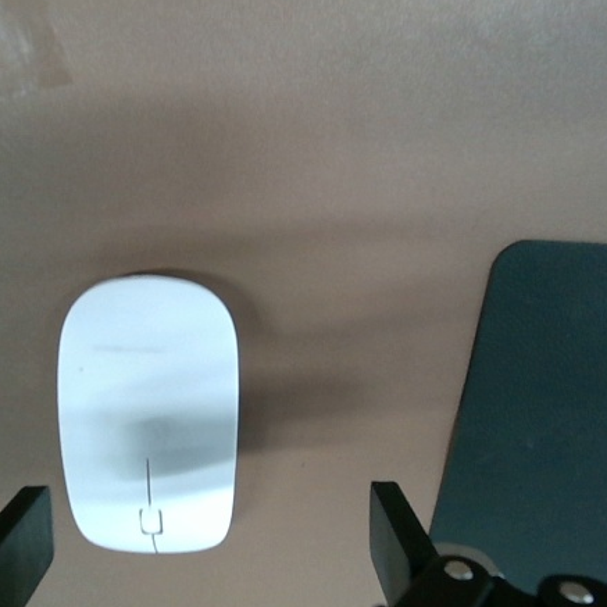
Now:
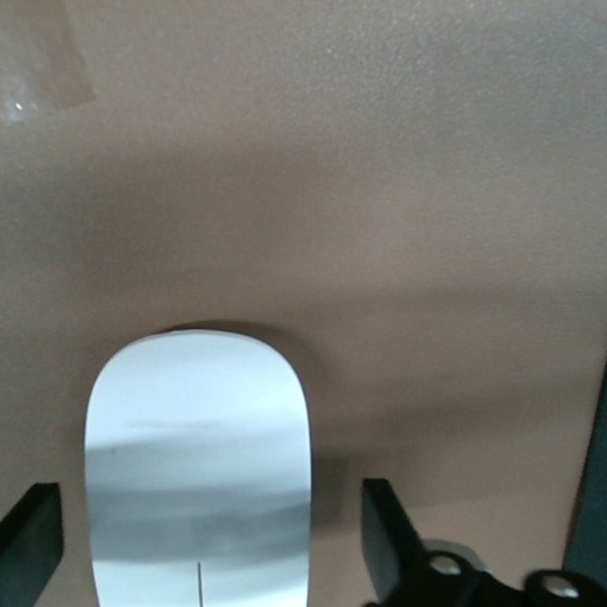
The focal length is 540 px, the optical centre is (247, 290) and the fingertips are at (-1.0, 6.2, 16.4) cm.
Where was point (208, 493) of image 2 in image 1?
[156, 408]
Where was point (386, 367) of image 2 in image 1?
[305, 312]
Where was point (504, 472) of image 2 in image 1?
[398, 403]
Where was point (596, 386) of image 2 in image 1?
[472, 335]
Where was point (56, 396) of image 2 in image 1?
[34, 326]
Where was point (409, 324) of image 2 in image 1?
[324, 278]
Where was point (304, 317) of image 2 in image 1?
[240, 267]
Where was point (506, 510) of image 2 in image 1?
[399, 434]
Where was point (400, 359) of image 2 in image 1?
[316, 306]
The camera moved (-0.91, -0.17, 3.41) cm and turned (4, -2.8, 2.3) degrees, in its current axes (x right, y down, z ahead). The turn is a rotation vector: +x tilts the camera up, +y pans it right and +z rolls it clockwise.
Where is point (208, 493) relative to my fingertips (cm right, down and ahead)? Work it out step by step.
Same point in image 1: (156, 408)
Lens distortion: small
With the camera's turn undone = (156, 408) rotated by (-4, 2.8, -2.3) degrees = (187, 450)
Parallax in y = 450 - 493 = -43 px
Pixels from centre = 450 - 290 = 160 px
Depth = (focal length * move down - pixels from centre * move ahead) / parallax = (540 * (-0.17) - 160 * 3.41) / (-43) = (-91.8 - 545.6) / (-43) = -637.4 / (-43) = 14.8 cm
Right of the camera = (x - centre x) * depth / focal length = (208 - 247) * 14.8 / 540 = -1.1 cm
Down from the camera = (y - centre y) * depth / focal length = (493 - 290) * 14.8 / 540 = 5.6 cm
From the fingertips = (right, down, depth) - fingertips = (-1.1, 5.6, 14.8) - (-1.0, 6.2, 16.4) = (-0.1, -0.6, -1.6) cm
Between the fingers? yes
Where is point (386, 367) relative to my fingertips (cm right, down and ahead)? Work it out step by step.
Same point in image 1: (305, 312)
Lens distortion: small
With the camera's turn undone = (305, 312) rotated by (-4, 2.8, -2.3) degrees = (334, 347)
Parallax in x = 334 - 386 = -52 px
Pixels from centre = 334 - 247 = 87 px
Depth = (focal length * move right - pixels from centre * move ahead) / parallax = (540 * (-0.91) - 87 * 3.41) / (-52) = (-491.4 - 296.67) / (-52) = -788.07 / (-52) = 15.2 cm
Right of the camera = (x - centre x) * depth / focal length = (386 - 247) * 15.2 / 540 = 3.9 cm
Down from the camera = (y - centre y) * depth / focal length = (367 - 290) * 15.2 / 540 = 2.2 cm
From the fingertips = (right, down, depth) - fingertips = (3.9, 2.2, 15.2) - (-1.0, 6.2, 16.4) = (4.9, -4.0, -1.2) cm
Between the fingers? no
